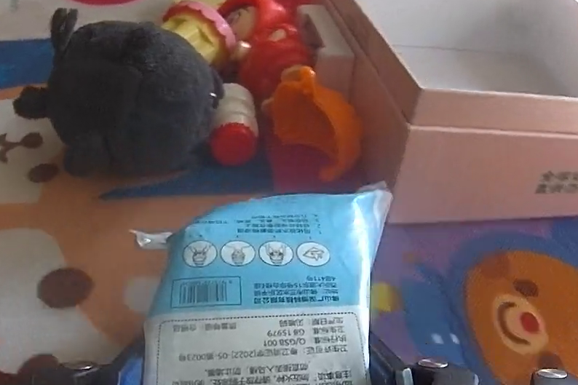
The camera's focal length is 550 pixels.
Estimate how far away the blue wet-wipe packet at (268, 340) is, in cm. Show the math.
Physical size ≈ 5.3 cm
Endpoints: (145, 340), (367, 341)
Size in the image = √((367 - 145)² + (341 - 340)²) = 222 px
Distance from the camera = focal length · physical size / size in the image = 550 · 5.3 / 222 = 13.1 cm
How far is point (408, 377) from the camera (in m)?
0.103
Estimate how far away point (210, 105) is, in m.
0.241
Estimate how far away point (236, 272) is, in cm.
13.7
